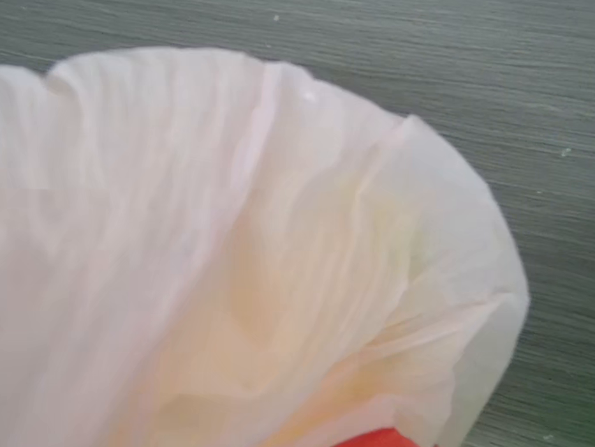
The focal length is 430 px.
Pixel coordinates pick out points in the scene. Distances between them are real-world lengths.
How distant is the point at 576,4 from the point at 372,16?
0.128 metres

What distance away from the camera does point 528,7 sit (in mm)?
285

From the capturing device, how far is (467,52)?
0.920ft

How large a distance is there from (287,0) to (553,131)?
0.195 meters

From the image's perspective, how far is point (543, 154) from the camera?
0.804ft

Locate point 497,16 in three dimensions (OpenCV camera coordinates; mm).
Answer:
(129, -121, 287)

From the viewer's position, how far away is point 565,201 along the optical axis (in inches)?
9.14

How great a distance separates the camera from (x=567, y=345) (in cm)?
20.2

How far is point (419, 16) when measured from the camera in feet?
0.977

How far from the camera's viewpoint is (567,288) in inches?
8.41

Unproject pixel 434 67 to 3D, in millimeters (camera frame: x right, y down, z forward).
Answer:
(87, -90, 281)

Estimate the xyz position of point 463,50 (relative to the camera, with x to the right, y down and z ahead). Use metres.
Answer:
(0.106, -0.100, 0.282)

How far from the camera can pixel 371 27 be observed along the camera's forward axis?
301mm

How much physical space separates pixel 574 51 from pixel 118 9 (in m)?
0.313

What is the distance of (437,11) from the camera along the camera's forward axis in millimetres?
297
